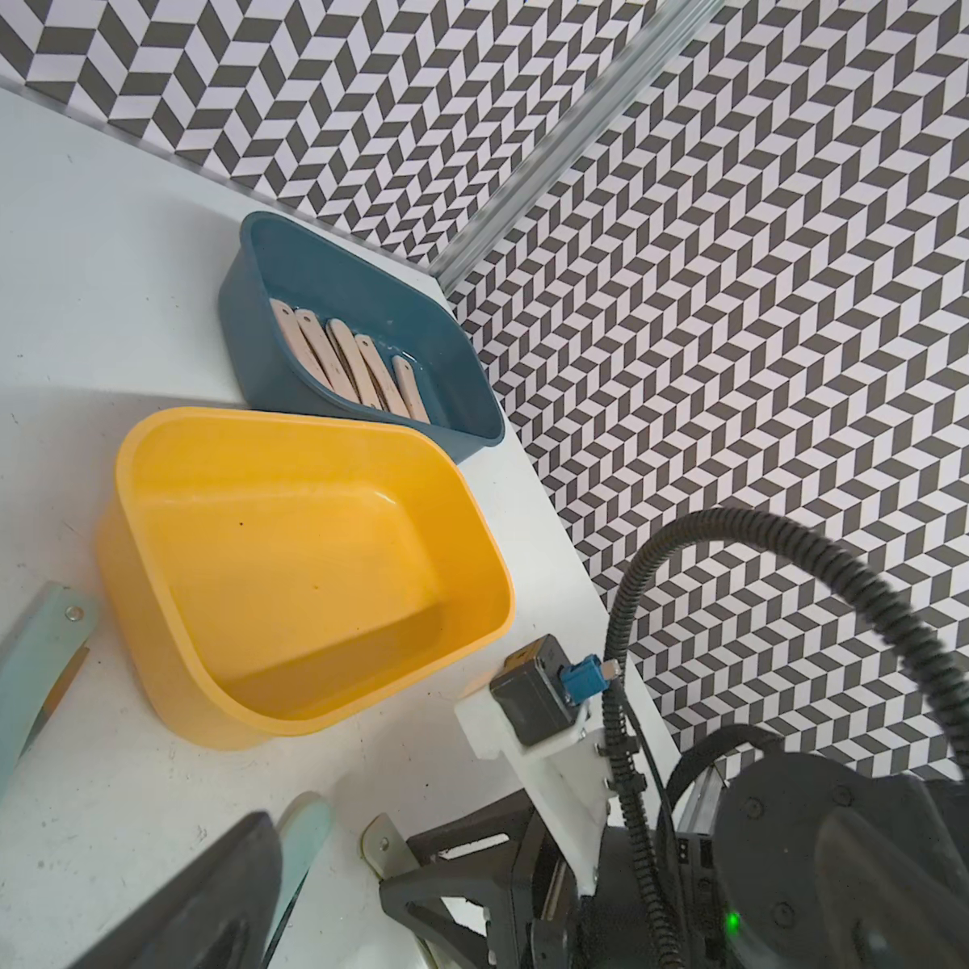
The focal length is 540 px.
<question>right shift needed to reach the yellow box at pixel column 303, row 567?</question>
<answer>Nope.</answer>
<question>Distance of the yellow box at pixel column 303, row 567 from the lens in mm?</question>
<answer>364 mm.</answer>
